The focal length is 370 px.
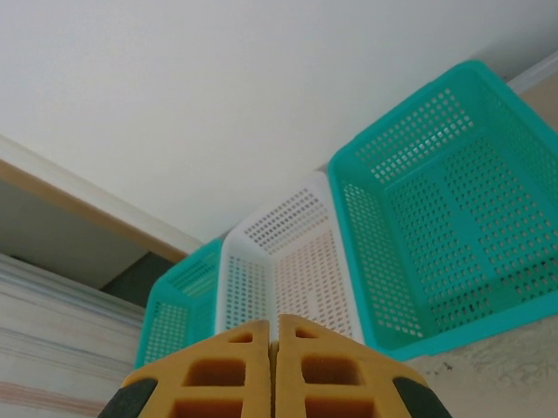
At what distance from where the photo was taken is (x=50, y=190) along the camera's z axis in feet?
2.581

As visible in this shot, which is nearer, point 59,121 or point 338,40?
point 338,40

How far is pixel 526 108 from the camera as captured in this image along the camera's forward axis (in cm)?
40.4

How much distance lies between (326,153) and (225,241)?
0.884 ft

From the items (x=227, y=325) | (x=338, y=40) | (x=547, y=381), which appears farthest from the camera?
(x=227, y=325)

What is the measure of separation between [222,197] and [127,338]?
0.516m

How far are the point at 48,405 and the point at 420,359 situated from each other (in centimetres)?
80.5

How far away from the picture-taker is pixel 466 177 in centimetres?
53.3

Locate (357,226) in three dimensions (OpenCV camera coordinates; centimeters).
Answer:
(11.3, 2.5, 53.1)

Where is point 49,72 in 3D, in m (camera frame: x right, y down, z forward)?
(-0.382, -0.227, 0.595)

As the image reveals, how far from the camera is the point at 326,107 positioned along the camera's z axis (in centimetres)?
65.8

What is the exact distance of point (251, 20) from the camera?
54.2 centimetres

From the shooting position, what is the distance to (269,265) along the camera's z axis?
749 mm

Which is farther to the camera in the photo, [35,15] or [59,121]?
[59,121]

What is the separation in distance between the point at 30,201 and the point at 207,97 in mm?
2926

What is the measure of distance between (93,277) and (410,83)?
3.910 m

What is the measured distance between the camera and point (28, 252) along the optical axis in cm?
335.6

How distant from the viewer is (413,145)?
1.926ft

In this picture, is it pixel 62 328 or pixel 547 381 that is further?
pixel 62 328

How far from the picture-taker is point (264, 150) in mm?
726

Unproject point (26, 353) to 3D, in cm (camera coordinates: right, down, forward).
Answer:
(-57.1, 32.7, 81.6)

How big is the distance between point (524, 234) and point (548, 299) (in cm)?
16.3

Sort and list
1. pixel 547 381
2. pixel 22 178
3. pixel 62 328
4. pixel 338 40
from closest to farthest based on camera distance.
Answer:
pixel 547 381
pixel 338 40
pixel 22 178
pixel 62 328
